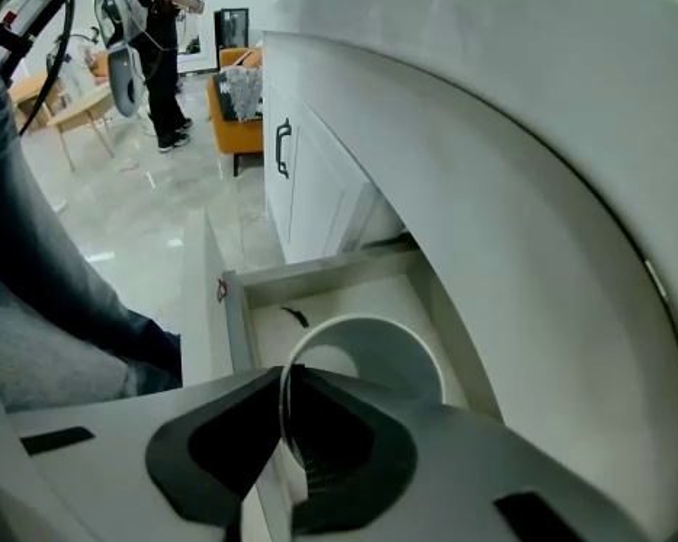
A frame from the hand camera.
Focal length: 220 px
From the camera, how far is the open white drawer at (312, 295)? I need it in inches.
10.4in.
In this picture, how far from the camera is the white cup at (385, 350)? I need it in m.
0.133m.
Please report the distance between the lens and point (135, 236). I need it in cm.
81.4cm.
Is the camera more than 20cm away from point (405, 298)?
Yes.
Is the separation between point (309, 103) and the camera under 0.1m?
No.
